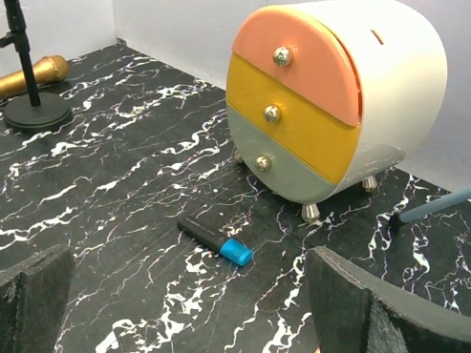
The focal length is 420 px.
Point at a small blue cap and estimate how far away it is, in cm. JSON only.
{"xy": [234, 251], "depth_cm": 50.0}
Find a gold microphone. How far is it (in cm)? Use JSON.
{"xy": [4, 87], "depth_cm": 74.3}
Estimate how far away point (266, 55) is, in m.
0.496
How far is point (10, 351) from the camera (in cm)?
10.3
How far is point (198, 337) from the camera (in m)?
0.433
